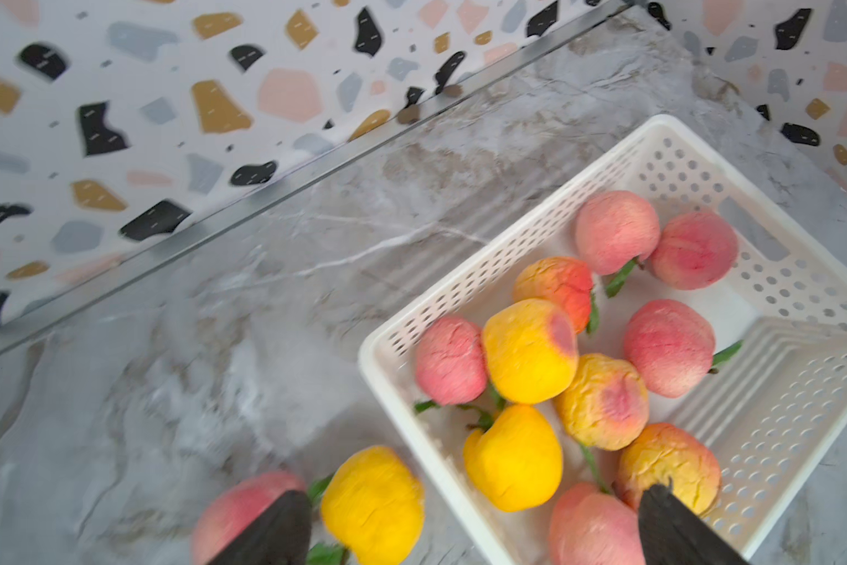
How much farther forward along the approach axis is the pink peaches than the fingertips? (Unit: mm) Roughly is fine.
about 89 millimetres
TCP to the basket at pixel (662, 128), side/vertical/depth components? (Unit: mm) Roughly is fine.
right by 170 millimetres, up by 62 millimetres and forward by 301 millimetres
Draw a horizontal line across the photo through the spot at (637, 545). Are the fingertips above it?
yes
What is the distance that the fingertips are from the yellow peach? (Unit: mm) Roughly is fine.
about 178 millimetres
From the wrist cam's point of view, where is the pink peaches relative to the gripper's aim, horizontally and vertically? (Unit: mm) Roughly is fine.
left by 148 millimetres and down by 129 millimetres
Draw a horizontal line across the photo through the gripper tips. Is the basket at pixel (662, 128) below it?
no
